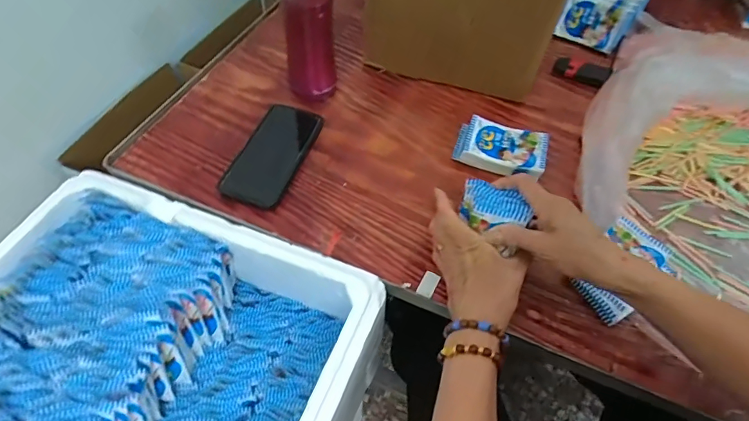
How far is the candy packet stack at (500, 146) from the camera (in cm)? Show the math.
Edge pixels: (458, 137), (546, 160)
Real size ≈ 12.1 cm
Size in pixels = sqrt((546 - 458)^2 + (160 - 137)^2) = 91 px
Focal length ≈ 450 px
Distance from the camera = focal length * real size / size in pixels = 450 * 12.1 / 91 = 59.8 cm
